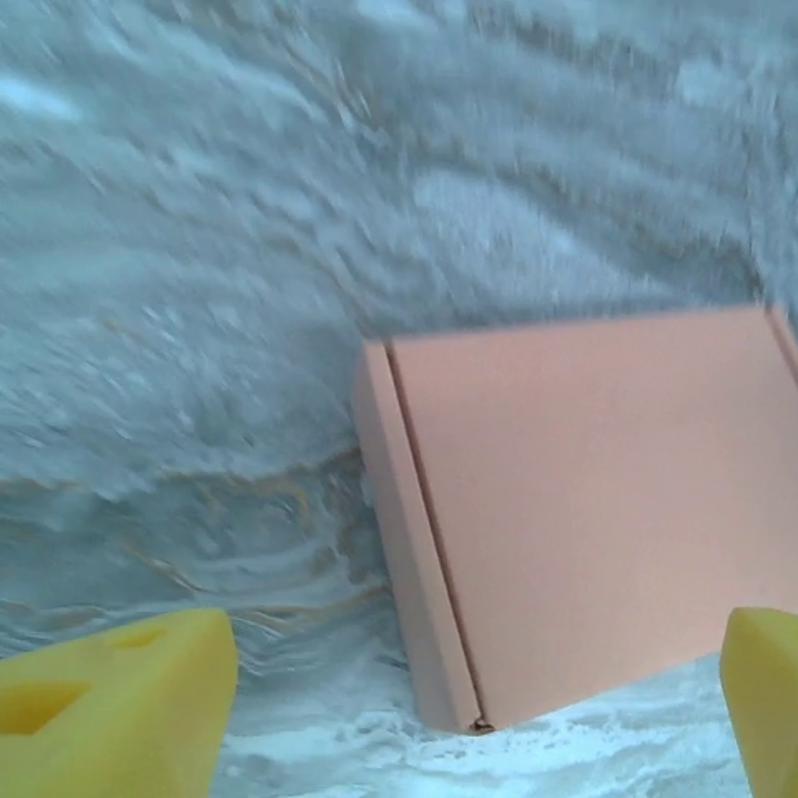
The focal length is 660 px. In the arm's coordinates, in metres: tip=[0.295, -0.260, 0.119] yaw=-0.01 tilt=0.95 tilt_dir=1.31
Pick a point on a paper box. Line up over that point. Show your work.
Paper box: at (627, 501)
Going straight down, the gripper lands at: (353, 683)
Gap right in the image ~ 0.066 m
Gap up in the image ~ 0.047 m
Image right, in the arm's axes = (cos(yaw), sin(yaw)) = (cos(-0.01), sin(-0.01)) = (1.000, -0.010)
Image up, in the arm's axes = (-sin(yaw), cos(yaw)) = (0.010, 1.000)
Move = gap right * image right + gap up * image up = 0.066 * (1.000, -0.010) + 0.047 * (0.010, 1.000) = (0.066, 0.046) m
Target = tip + move = (0.295, -0.260) + (0.066, 0.046) = (0.361, -0.214) m
Distance to move = sqrt(0.066**2 + 0.046**2) = 0.080 m
Lined up to begin with (within 0.02 m)? 0.080 >= 0.02, so no
